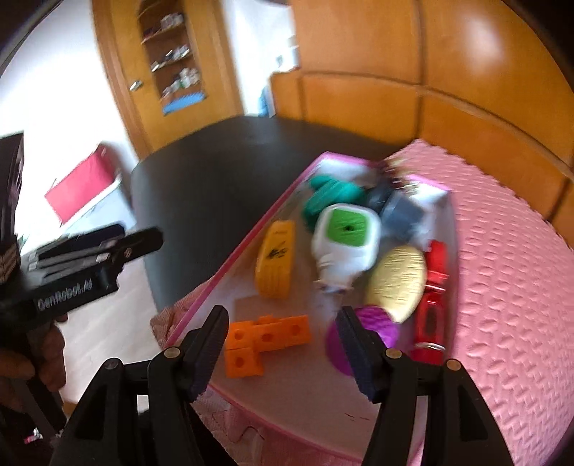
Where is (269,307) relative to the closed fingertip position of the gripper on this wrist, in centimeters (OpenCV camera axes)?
(-1.2, 0.9, 4.1)

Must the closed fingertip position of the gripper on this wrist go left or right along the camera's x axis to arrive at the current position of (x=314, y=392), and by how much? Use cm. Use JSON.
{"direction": "right", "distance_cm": 2.0}

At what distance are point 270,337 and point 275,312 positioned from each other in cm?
2.7

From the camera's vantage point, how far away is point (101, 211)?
1.21m

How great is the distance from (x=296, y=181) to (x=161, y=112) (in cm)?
174.6

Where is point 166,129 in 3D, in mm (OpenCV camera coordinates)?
(-935, -973, 1415)

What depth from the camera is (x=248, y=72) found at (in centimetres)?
135.0

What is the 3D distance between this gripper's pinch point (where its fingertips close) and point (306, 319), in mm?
25

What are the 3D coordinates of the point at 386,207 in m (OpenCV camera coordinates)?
(0.090, -0.037, 0.174)

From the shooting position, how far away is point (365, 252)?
0.492 feet

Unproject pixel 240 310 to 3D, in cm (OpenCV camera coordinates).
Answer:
(-3.3, 4.9, 17.0)

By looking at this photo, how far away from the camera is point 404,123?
39.4cm

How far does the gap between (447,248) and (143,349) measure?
1.15 m

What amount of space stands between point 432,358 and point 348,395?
62 millimetres

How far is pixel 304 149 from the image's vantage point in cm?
44.3

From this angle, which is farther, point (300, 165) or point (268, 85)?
point (268, 85)

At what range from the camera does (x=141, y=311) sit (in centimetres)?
96.7

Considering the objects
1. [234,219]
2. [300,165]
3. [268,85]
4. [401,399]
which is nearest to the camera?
[401,399]

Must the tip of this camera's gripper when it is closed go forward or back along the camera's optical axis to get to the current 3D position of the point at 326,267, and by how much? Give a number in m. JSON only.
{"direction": "forward", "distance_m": 0.024}

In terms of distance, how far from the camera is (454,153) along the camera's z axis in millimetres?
335

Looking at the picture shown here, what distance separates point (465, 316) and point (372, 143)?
450 mm

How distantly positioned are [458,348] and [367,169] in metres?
0.23

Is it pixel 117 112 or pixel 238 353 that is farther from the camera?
pixel 117 112

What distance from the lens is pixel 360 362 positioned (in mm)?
75

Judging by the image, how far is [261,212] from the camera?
0.30 metres

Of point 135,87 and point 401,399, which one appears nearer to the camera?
point 401,399

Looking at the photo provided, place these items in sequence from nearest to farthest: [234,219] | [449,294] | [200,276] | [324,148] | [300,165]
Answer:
[449,294] → [200,276] → [234,219] → [300,165] → [324,148]
